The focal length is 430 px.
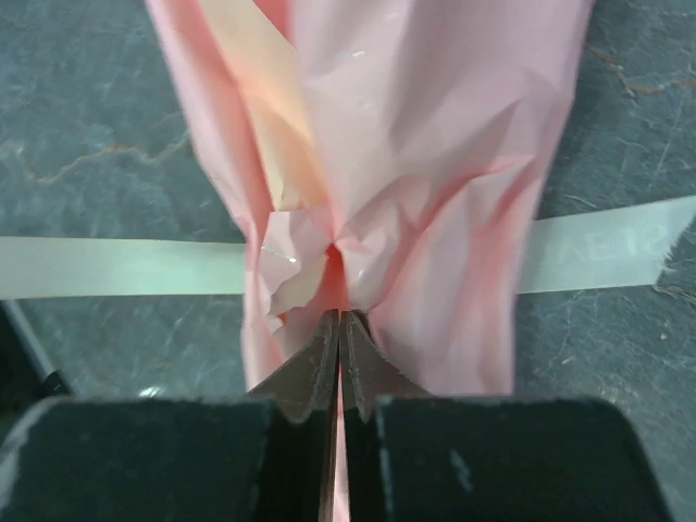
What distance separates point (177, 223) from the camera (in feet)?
0.73

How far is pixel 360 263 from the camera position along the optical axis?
0.12 metres

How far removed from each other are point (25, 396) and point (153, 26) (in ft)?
0.77

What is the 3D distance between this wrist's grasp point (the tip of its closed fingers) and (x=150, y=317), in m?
0.13

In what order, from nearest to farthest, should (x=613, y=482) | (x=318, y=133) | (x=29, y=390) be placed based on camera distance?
(x=613, y=482)
(x=318, y=133)
(x=29, y=390)

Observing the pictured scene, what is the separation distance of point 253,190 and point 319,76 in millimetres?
46

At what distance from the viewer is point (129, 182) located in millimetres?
241

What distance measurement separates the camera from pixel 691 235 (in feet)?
0.43

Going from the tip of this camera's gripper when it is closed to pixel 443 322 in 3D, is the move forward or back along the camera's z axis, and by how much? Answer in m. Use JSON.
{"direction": "back", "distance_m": 0.029}

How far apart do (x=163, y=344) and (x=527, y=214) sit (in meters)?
0.19

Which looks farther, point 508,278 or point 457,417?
point 508,278

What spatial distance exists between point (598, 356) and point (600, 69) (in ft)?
0.32

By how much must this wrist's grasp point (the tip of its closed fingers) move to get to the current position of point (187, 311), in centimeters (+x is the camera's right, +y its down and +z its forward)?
(-7.9, 0.5, 6.8)

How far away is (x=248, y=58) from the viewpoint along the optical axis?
0.437 feet

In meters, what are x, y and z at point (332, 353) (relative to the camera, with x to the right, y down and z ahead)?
(-0.003, 0.023, 0.106)

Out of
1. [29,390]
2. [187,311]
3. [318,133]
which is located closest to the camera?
[318,133]

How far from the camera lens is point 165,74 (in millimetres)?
233

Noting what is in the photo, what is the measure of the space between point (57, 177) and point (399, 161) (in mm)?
260

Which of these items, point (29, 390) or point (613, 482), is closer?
point (613, 482)

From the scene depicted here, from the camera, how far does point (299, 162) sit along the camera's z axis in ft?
0.44

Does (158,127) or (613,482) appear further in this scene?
(158,127)

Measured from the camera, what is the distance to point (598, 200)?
0.464ft

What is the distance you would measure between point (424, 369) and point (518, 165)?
0.06 meters

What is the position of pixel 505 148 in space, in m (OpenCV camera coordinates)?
(0.045, -0.032, 0.119)

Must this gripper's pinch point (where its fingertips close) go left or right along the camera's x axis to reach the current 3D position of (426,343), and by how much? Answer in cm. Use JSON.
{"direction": "right", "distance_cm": 2.5}

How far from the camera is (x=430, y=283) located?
119mm

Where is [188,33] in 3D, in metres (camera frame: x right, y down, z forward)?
(-0.051, -0.074, 0.136)
